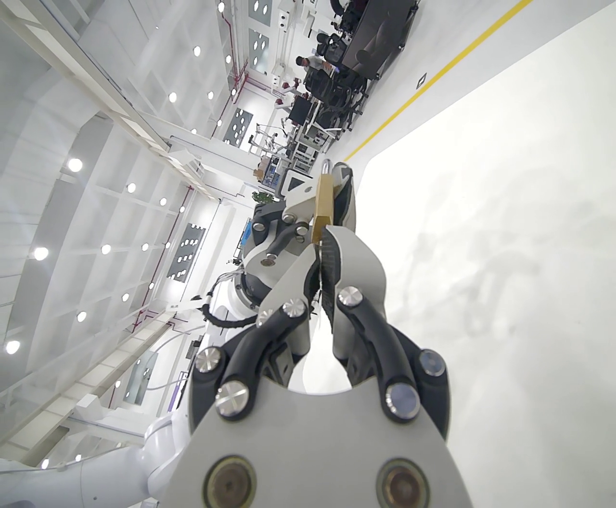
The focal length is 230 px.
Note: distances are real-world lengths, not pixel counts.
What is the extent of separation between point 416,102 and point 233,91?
227.06 inches

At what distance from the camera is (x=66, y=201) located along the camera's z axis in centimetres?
257.1

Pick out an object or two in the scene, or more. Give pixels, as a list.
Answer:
- padlock [322,201]

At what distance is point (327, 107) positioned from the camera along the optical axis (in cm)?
401.1

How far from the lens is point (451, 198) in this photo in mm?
299

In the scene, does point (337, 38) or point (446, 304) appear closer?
point (446, 304)

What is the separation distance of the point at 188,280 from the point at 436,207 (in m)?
6.551

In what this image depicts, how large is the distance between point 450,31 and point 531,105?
257.7cm

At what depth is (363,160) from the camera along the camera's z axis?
2.887 meters

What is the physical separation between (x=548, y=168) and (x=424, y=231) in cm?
15.1

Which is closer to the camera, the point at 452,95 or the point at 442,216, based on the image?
the point at 442,216

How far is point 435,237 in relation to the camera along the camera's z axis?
0.303 m

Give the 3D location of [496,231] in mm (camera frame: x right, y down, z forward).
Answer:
(182, -12, 225)

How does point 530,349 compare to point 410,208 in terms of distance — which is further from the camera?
point 410,208

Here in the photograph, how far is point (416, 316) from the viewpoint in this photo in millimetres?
290

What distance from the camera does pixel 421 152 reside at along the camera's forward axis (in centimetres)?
40.2

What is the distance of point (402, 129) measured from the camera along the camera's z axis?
2154 mm

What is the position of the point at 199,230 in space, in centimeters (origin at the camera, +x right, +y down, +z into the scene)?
(-293.8, -34.6, 588.6)
